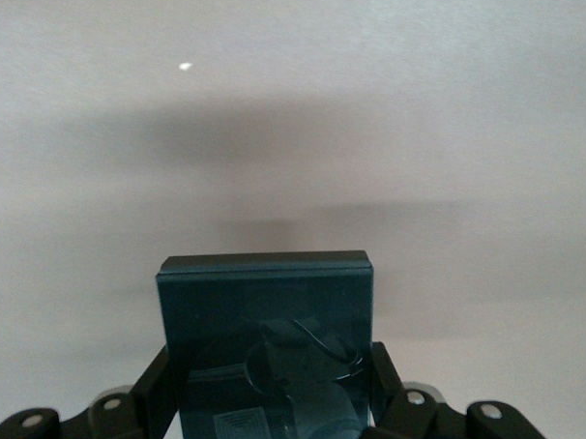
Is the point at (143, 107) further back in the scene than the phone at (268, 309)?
yes
